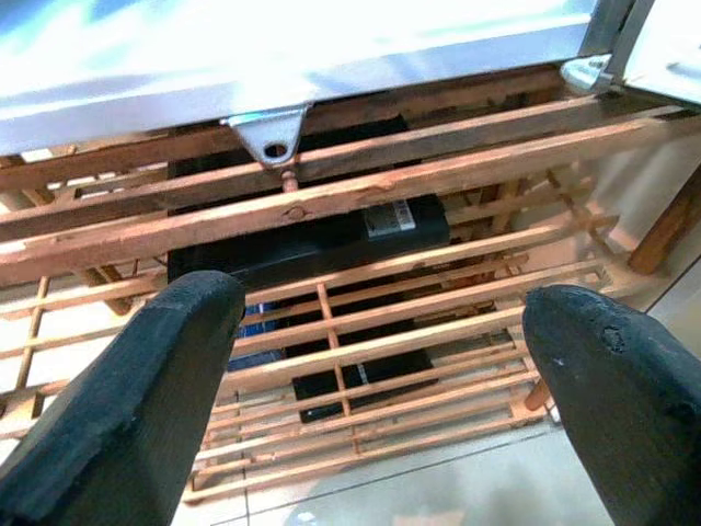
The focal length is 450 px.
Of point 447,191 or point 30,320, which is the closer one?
point 447,191

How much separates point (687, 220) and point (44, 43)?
0.449 m

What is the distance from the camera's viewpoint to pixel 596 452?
78 millimetres

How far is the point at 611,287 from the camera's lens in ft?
1.370

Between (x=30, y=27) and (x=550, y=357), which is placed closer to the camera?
(x=550, y=357)

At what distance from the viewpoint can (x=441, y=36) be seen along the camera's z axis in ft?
0.786

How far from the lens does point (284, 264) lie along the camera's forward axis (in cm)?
39.7

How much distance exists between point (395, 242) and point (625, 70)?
0.734ft

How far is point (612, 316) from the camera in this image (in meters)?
0.074

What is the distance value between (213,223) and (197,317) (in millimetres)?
150

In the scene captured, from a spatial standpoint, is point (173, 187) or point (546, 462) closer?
point (173, 187)

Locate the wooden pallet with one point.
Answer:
(363, 196)

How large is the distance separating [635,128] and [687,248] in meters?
0.201

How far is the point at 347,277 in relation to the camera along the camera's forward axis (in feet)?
1.378

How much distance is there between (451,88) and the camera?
27.1cm

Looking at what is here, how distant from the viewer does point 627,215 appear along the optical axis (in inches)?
17.09

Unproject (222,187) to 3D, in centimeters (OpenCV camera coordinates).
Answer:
(-6.8, -3.9, 23.7)

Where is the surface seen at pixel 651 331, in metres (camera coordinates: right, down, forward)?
(0.048, 0.011, 0.070)
